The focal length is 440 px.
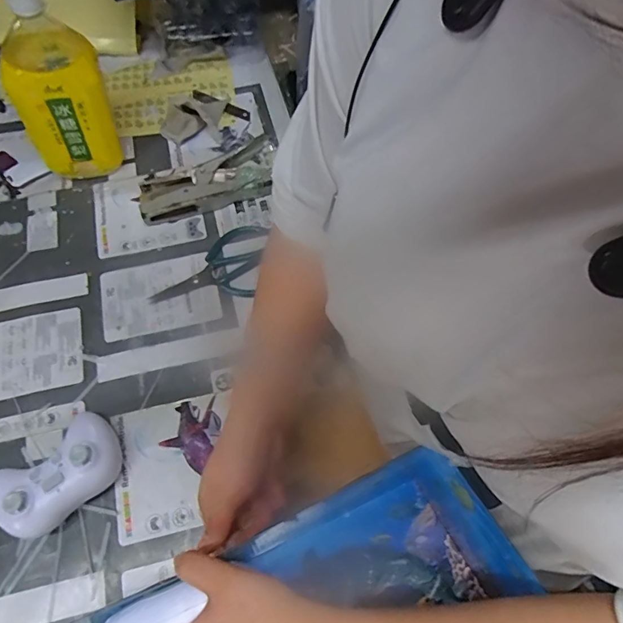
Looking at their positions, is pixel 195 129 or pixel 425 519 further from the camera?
pixel 195 129

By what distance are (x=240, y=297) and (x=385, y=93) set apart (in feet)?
1.043

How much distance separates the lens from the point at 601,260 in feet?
0.471

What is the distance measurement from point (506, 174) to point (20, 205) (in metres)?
0.583

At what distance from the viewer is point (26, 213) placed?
528mm

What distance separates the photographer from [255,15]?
2.078ft

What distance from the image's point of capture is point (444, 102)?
0.178 meters

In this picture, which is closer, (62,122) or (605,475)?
(605,475)

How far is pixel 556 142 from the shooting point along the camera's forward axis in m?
0.152

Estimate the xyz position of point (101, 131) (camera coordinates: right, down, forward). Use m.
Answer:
(-0.249, -0.210, 0.502)

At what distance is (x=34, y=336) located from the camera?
454mm

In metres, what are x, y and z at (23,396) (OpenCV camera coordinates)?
(-0.296, 0.087, 0.423)

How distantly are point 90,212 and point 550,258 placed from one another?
0.529m

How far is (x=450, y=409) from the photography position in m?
0.217

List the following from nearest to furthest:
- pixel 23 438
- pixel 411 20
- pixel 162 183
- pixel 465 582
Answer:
pixel 411 20 < pixel 465 582 < pixel 23 438 < pixel 162 183

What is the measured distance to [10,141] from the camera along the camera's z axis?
0.580m

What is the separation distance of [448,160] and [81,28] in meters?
0.687

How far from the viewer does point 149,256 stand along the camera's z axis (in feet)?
1.670

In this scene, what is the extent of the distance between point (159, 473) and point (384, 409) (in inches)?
8.55

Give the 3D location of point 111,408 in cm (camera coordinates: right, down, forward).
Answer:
(-20.4, 9.8, 42.4)

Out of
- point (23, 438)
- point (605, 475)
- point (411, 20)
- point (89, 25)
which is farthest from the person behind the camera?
point (89, 25)

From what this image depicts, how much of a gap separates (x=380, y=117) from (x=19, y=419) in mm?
430

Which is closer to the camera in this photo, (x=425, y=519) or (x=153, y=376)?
(x=425, y=519)
